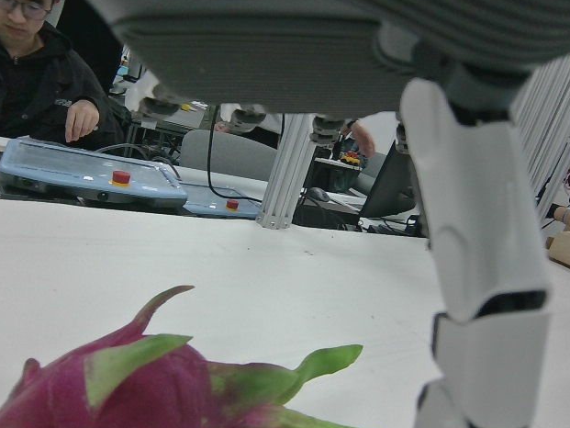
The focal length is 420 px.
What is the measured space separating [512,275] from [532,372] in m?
0.02

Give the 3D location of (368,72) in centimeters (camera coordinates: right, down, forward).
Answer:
(1.7, -2.9, 8.7)

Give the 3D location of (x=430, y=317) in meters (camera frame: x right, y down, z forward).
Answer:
(0.218, 0.156, 0.638)

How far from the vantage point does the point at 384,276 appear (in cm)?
75.0

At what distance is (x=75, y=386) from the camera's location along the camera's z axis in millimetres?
183

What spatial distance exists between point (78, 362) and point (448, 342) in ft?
0.58

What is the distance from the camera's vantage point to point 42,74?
4.032 feet

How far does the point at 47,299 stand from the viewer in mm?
392

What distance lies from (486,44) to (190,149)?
4.869 feet

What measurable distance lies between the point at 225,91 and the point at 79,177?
0.69m

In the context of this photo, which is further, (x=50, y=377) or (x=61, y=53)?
(x=61, y=53)

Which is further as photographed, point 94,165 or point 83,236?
point 94,165

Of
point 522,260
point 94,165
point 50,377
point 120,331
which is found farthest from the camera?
point 94,165

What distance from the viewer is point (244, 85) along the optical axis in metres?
0.09

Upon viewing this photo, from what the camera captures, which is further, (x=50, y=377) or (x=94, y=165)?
(x=94, y=165)

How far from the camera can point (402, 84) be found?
0.294ft

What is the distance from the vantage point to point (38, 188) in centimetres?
65.5

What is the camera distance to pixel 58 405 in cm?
17.9

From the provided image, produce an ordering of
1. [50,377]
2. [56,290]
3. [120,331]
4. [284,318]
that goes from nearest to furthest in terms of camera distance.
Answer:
[50,377]
[120,331]
[56,290]
[284,318]

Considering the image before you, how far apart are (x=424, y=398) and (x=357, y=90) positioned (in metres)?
0.07

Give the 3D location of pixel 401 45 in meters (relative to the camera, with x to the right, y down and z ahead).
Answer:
(0.021, -0.031, 0.077)

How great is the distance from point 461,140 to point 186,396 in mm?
180

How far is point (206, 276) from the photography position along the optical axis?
0.54 m
